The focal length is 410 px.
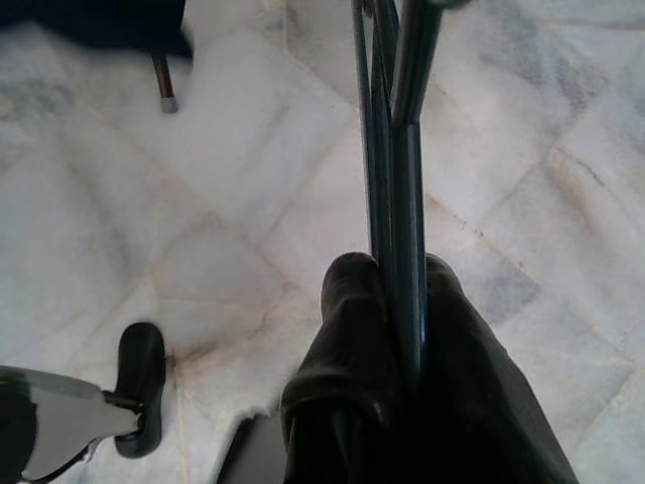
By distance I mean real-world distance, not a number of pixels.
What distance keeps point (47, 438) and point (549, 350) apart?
66.5 cm

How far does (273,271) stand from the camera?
2.104 ft

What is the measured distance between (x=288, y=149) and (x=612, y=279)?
0.562m

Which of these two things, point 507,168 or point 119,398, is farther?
point 507,168

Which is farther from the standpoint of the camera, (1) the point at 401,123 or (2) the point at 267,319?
(2) the point at 267,319

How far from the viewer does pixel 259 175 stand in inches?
26.04

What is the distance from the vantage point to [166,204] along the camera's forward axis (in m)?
0.655

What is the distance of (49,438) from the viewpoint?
379 millimetres

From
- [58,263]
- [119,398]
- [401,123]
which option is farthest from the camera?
[58,263]

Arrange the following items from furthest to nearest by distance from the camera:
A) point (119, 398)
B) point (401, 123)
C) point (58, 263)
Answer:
point (58, 263), point (119, 398), point (401, 123)

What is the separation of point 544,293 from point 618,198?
205mm

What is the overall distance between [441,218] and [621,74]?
0.406 meters

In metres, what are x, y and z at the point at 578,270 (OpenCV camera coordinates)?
(0.411, 0.054, 0.655)

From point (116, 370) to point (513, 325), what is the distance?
0.621m

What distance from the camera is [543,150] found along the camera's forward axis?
679 millimetres

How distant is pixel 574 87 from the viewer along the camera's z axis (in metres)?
0.694

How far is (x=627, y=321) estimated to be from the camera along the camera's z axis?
0.648 meters

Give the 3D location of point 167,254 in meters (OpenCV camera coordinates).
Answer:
(-0.246, 0.027, 0.645)

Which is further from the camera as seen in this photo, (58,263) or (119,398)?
(58,263)

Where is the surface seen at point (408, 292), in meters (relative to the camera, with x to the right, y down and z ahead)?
(0.014, 0.009, 0.067)

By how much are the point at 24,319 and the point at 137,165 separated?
295 millimetres

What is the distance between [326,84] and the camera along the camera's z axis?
2.241ft

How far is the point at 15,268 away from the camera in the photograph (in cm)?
64.4
